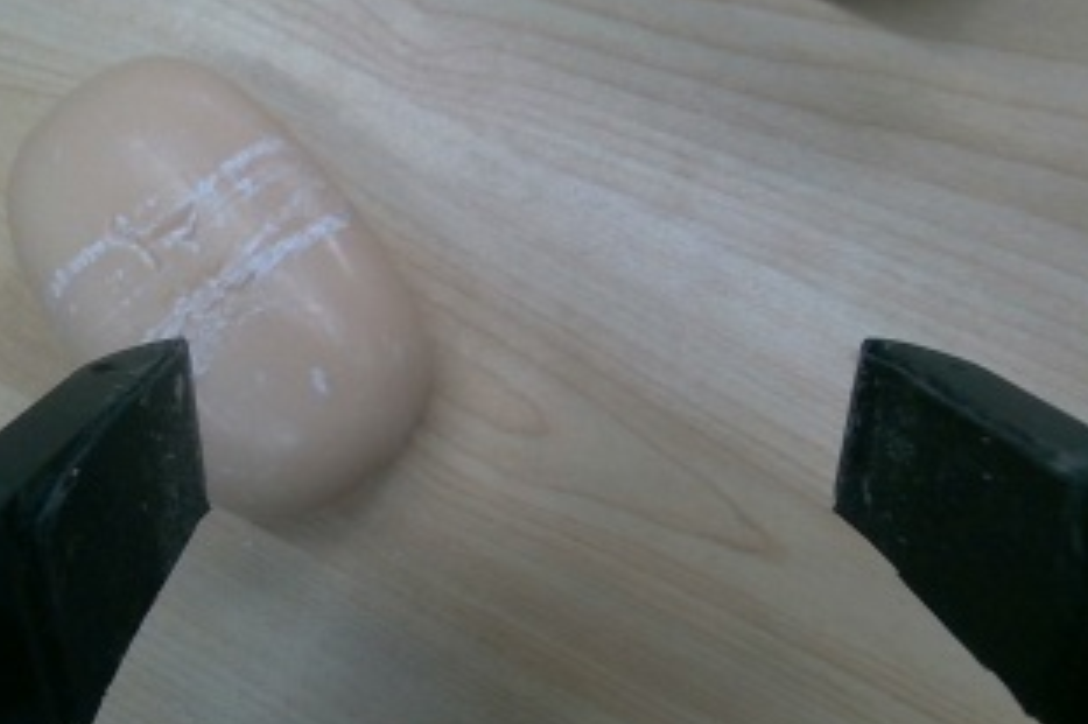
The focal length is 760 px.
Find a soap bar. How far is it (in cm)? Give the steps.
Pixel: (187, 232)
Edges: (53, 109), (386, 459)
Size in the image = sqrt((386 - 53)^2 + (459 - 109)^2) = 483 px
Real size: about 8.9 cm
Distance from the camera = focal length * real size / size in the image = 760 * 8.9 / 483 = 14.0 cm
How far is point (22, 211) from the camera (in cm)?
13.7
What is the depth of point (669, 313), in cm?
14.8
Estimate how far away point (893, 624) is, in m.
0.139
